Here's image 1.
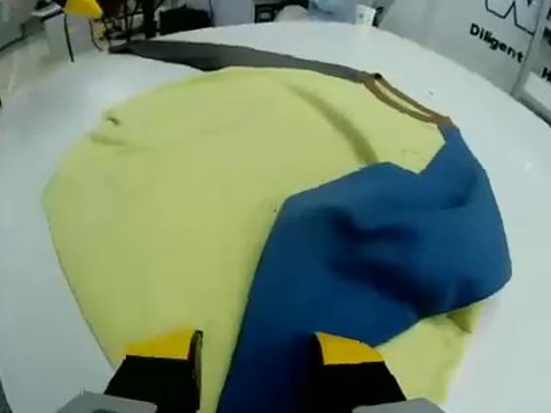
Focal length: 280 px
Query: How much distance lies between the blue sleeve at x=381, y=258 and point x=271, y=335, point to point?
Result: ~6.8 centimeters
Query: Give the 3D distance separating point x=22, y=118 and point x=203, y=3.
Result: ~249.5 centimeters
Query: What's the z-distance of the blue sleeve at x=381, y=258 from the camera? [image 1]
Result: ~14.0 centimeters
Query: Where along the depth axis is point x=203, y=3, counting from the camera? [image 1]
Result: ~201.8 centimeters
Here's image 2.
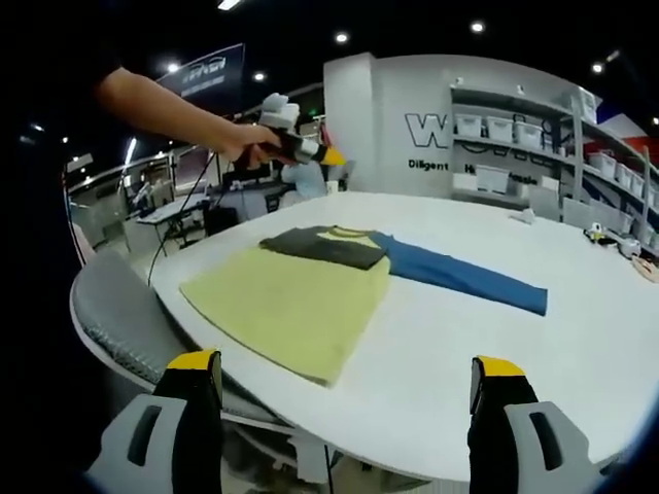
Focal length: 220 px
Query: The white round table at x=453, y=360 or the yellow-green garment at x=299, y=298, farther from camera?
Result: The yellow-green garment
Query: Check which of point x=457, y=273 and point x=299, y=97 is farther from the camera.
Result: Point x=299, y=97
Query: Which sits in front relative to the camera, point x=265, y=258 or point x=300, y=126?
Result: Point x=265, y=258
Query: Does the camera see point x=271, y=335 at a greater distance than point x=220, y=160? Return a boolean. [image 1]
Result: False
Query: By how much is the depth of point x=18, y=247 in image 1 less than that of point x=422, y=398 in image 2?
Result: 3.6 centimeters
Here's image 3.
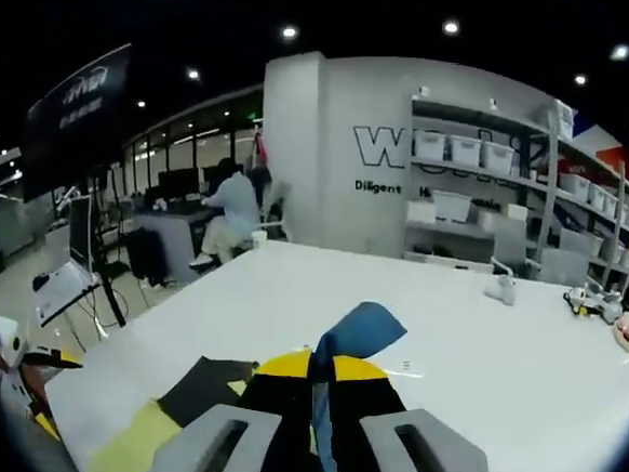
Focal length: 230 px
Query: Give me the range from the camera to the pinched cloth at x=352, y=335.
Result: ~13.0 centimeters
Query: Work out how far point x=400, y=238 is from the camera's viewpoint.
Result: ~197.7 centimeters
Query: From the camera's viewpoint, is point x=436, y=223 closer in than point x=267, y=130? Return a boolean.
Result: True
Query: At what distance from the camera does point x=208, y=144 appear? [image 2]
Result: ~28.0 centimeters
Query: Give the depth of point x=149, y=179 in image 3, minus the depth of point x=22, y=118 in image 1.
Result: 421.4 centimeters
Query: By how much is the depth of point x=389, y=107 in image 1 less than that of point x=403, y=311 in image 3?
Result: 28.9 centimeters
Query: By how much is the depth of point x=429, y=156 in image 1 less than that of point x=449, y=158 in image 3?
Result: 147.2 centimeters
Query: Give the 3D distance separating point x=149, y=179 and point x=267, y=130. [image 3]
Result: ~402.1 centimeters
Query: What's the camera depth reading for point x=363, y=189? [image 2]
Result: ~272.4 centimeters
